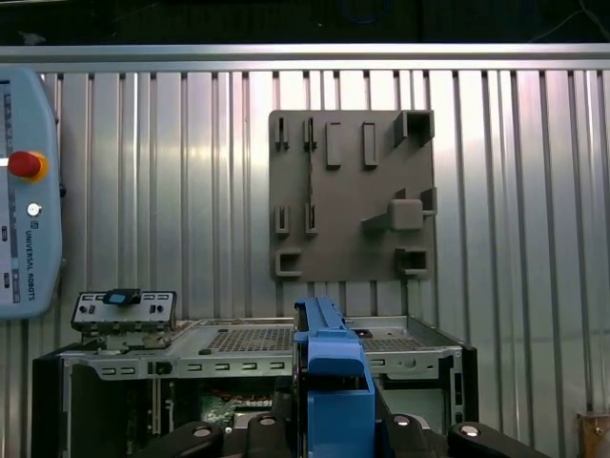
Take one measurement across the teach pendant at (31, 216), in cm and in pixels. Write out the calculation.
Real span ~ 28.8 cm
Endpoints: (31, 71), (31, 317)
Span in pixels = 317 - 71 = 246 px
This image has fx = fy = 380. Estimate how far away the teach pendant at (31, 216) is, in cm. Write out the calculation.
Depth = focal length * real span / span in pixels = 380 * 28.8 / 246 = 44.5 cm
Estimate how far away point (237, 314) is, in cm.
47.2
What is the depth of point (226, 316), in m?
0.472
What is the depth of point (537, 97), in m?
0.500
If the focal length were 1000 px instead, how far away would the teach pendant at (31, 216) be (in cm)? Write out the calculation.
Depth = focal length * real span / span in pixels = 1000 * 28.8 / 246 = 117.1 cm
